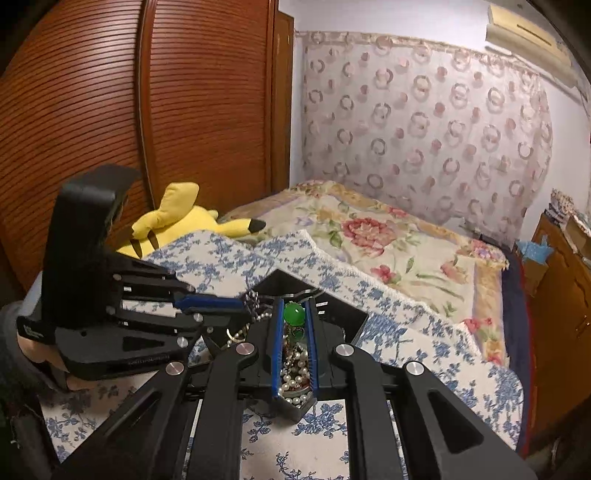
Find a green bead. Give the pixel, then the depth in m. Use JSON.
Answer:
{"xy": [294, 314], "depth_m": 0.116}

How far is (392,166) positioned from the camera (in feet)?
5.675

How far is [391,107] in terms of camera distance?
1483 mm

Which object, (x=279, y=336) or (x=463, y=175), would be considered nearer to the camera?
(x=279, y=336)

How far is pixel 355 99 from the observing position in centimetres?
160.8

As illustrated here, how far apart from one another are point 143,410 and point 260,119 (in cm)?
129.4

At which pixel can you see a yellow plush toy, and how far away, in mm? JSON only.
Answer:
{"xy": [185, 218], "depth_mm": 649}

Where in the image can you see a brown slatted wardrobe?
[92,111]

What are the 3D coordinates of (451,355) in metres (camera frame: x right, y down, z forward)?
(0.211, 0.142, 0.227)

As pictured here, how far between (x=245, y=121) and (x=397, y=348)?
3.791ft

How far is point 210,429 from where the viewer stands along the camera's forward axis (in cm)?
4.3

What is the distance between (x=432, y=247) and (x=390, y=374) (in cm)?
106.9

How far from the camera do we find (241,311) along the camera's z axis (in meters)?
0.172

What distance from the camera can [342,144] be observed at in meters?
1.901

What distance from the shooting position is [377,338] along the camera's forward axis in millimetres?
264

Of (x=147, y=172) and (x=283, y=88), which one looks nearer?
(x=147, y=172)

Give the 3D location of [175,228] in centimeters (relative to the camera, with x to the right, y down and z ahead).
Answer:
(-36.4, -6.4, 62.7)

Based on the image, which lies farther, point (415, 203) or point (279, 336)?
point (415, 203)

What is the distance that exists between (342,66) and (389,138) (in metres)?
0.793

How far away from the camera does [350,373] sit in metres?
0.070
